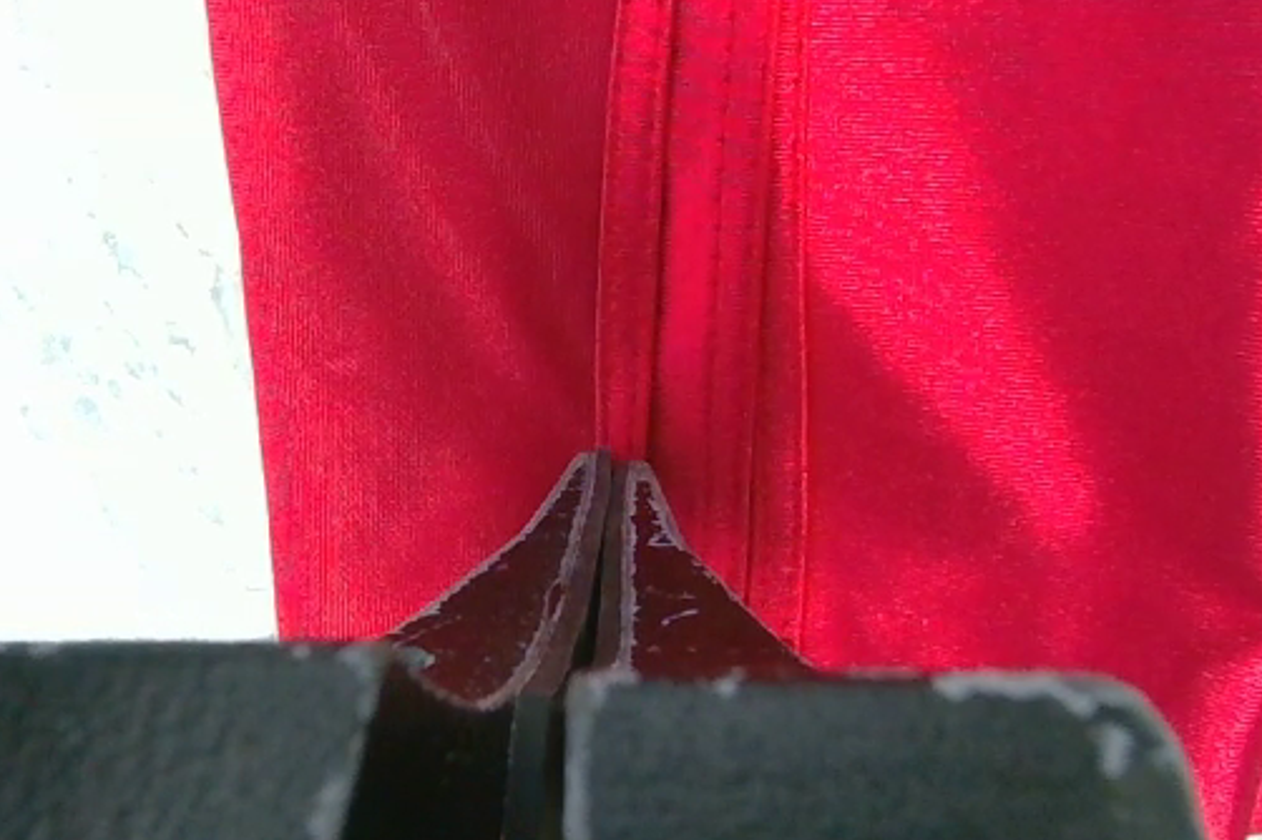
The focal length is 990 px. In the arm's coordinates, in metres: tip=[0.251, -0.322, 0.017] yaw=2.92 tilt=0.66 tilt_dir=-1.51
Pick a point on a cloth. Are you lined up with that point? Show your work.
Cloth: at (888, 147)
Spot straight below the gripper: (621, 479)
Offset right in the picture ≈ 0.037 m
Offset up in the picture ≈ 0.050 m
Picture right, in the arm's axes = (cos(yaw), sin(yaw)) = (cos(2.92), sin(2.92)) = (-0.976, 0.220)
Picture up, in the arm's axes = (-sin(yaw), cos(yaw)) = (-0.220, -0.976)
Move = offset right * picture right + offset up * picture up = 0.037 * (-0.976, 0.220) + 0.050 * (-0.220, -0.976) = (-0.047, -0.041) m
New position = tip + move = (0.251, -0.322) + (-0.047, -0.041) = (0.204, -0.363) m
Distance to move = sqrt((-0.047)^2 + (-0.041)^2) = 0.062 m
Lined up (within 0.02 m)? 0.062 >= 0.02, so no
